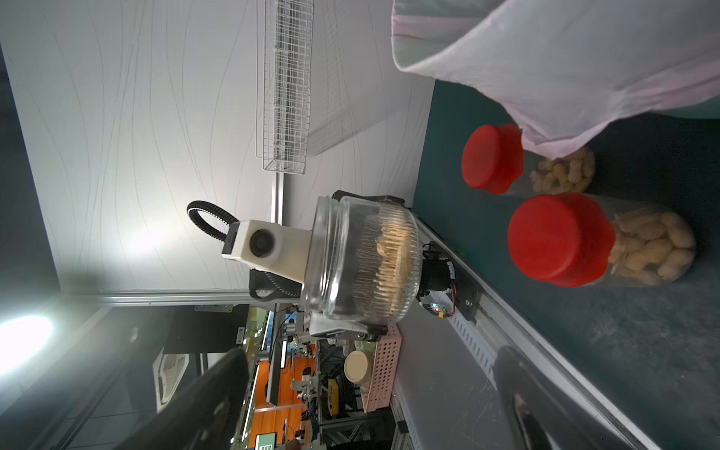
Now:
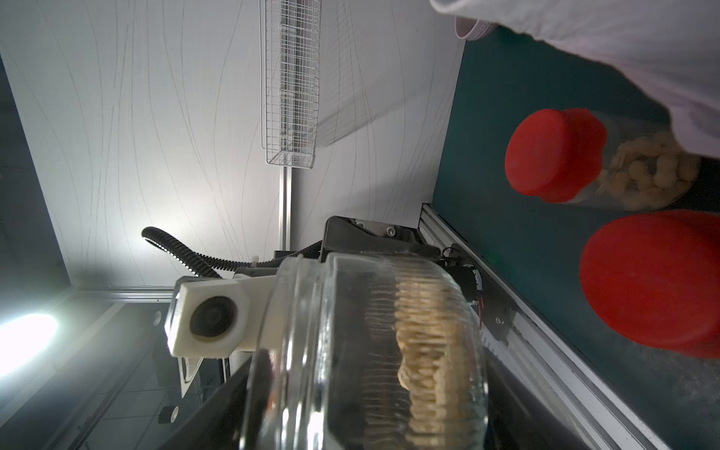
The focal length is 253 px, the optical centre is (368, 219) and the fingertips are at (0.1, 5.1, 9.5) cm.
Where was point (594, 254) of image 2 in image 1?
[516, 225]
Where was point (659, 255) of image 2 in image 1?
[548, 220]
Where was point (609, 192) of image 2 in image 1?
[542, 188]
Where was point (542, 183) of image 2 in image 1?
[485, 178]
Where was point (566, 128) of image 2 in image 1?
[498, 138]
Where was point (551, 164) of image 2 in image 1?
[490, 164]
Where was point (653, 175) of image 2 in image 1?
[567, 174]
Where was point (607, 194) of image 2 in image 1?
[541, 189]
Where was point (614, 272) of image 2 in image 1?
[526, 235]
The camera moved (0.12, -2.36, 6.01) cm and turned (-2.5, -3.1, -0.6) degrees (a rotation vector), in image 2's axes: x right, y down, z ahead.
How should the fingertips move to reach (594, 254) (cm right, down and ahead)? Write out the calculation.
Match in image 1: (516, 225)
Lens distortion: small
Corrected for the turn = (516, 225) rotated by (2.5, 3.1, 0.6) degrees = (535, 216)
Shift in x = 535 − 594 = -59 px
Pixels from centre = 535 − 368 = 167 px
Depth = (focal length × move right − pixels from centre × move ahead) / shift = (253 × 0.12 − 167 × 6.01) / (-59) = (30.36 − 1003.67) / (-59) = -973.31 / (-59) = 16.5 cm
Right of the camera = (x − centre x) × depth / focal length = (594 − 368) × 16.5 / 253 = 14.7 cm
Down from the camera = (y − centre y) × depth / focal length = (254 − 219) × 16.5 / 253 = 2.3 cm
From the fingertips = (right, down, depth) − fingertips = (14.7, 2.3, 16.5) − (0.1, 5.1, 9.5) = (14.6, -2.8, 7.0) cm
Would closing now pinch that exact spot? no
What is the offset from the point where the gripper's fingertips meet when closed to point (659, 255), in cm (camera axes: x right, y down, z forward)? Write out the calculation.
Match in image 1: (548, 220)
Lens distortion: small
Corrected for the turn = (548, 220) rotated by (2.5, 3.1, 0.6) degrees = (570, 211)
Shift in x = 570 − 659 = -89 px
Pixels from centre = 570 − 368 = 202 px
Depth = (focal length × move right − pixels from centre × move ahead) / shift = (253 × 0.12 − 202 × 6.01) / (-89) = (30.36 − 1214.02) / (-89) = -1183.66 / (-89) = 13.3 cm
Right of the camera = (x − centre x) × depth / focal length = (659 − 368) × 13.3 / 253 = 15.3 cm
Down from the camera = (y − centre y) × depth / focal length = (255 − 219) × 13.3 / 253 = 1.9 cm
From the fingertips = (right, down, depth) − fingertips = (15.3, 1.9, 13.3) − (0.1, 5.1, 9.5) = (15.2, -3.2, 3.8) cm
Would closing now pinch that exact spot? no
